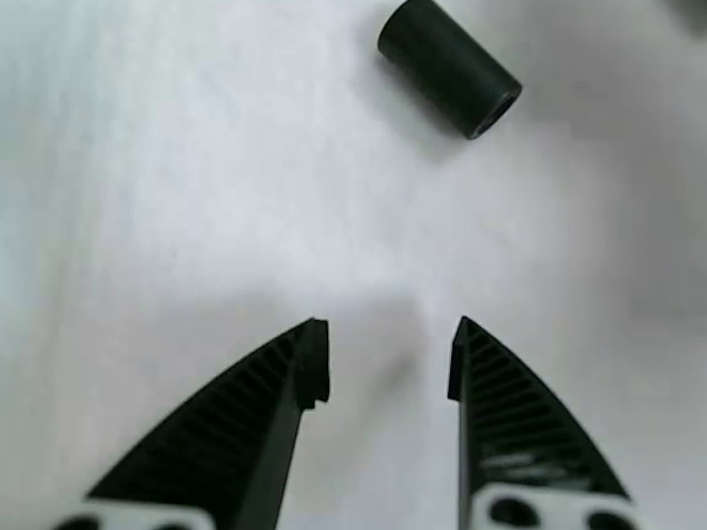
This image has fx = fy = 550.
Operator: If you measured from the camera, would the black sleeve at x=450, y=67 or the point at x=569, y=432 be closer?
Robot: The point at x=569, y=432
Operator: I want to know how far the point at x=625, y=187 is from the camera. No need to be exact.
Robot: Roughly 14 centimeters
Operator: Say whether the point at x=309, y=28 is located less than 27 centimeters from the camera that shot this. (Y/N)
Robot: Y
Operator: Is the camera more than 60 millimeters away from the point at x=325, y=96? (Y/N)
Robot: Y
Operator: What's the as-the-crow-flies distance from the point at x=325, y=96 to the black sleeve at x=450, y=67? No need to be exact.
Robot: Roughly 3 centimeters
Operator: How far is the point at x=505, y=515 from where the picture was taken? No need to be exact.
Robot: Roughly 7 centimeters
